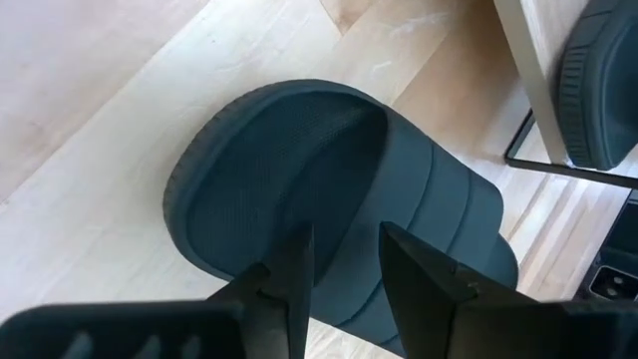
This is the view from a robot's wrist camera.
Question: Say the move that gets the fingers lined up with the black slide at (293, 141). Give it in cm. No need to be exact.
Answer: 2 centimetres left / 3 centimetres up

Question: How far ahead, along the approach direction, is the black slide at (293, 141) from the gripper fingers, in cm? No need to be exact.
Answer: 2 centimetres

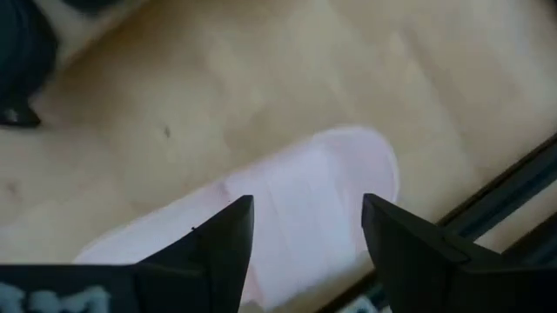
Question: How far ahead, along the approach direction, is the pink slide at (308, 183) from the gripper fingers, in cm? No need to be exact.
Answer: 10 centimetres

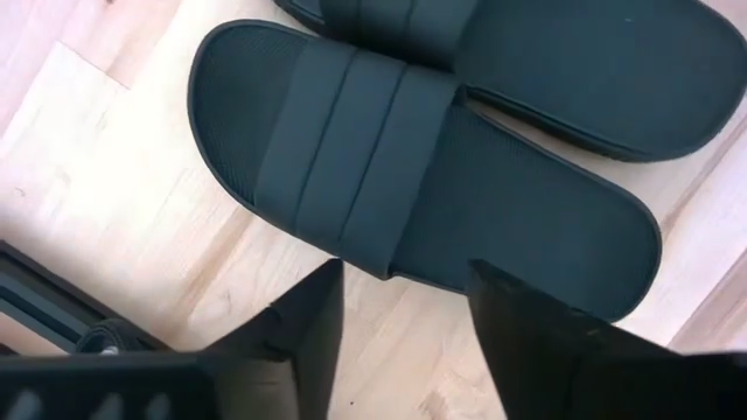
Question: How far ahead, along the approach direction, is the strap at (367, 105) from the gripper fingers, in cm? No need to be exact.
Answer: 6 centimetres

